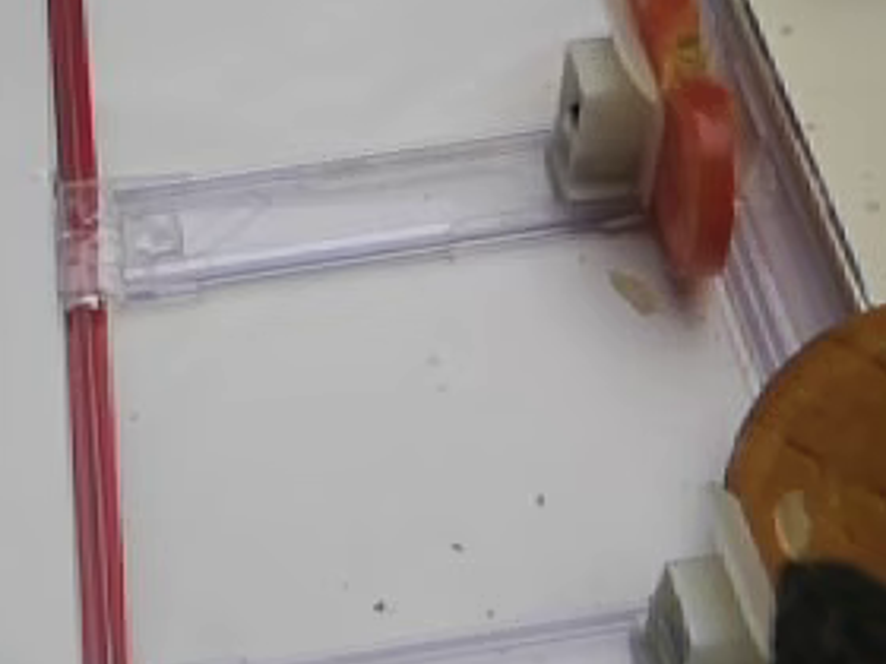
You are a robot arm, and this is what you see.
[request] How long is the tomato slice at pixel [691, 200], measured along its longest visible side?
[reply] 1.8 inches
